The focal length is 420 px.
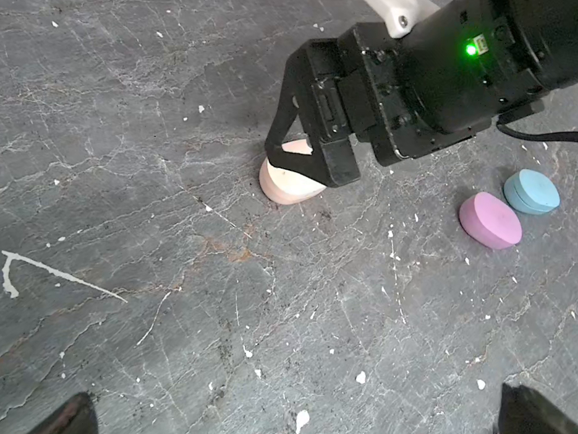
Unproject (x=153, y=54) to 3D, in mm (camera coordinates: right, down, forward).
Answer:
(-106, -120, 321)

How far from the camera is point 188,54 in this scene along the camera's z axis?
0.334m

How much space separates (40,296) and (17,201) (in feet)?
0.181

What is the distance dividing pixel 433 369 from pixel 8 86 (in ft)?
1.151

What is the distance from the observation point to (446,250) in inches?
14.78

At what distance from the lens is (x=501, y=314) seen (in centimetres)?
37.6

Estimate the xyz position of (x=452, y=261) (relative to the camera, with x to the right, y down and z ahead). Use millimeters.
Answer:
(149, 36, 374)

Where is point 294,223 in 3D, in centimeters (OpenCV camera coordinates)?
(0.5, 0.3, 31.9)

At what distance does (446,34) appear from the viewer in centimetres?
17.8

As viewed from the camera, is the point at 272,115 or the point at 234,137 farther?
the point at 272,115

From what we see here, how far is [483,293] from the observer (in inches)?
14.76

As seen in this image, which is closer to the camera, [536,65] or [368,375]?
[536,65]

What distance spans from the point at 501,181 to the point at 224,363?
35.3 cm

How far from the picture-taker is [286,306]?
0.962ft

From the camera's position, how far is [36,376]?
22.5 cm

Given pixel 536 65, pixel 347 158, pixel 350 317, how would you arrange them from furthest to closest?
1. pixel 350 317
2. pixel 347 158
3. pixel 536 65

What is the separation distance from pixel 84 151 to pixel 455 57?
230 millimetres

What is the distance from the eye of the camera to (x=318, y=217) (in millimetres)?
331

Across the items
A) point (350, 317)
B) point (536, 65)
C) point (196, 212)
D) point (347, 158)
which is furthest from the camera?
point (350, 317)

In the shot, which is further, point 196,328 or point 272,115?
point 272,115

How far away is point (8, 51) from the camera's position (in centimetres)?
27.5

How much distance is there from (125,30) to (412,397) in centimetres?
33.7

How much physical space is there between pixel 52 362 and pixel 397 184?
28.8 cm
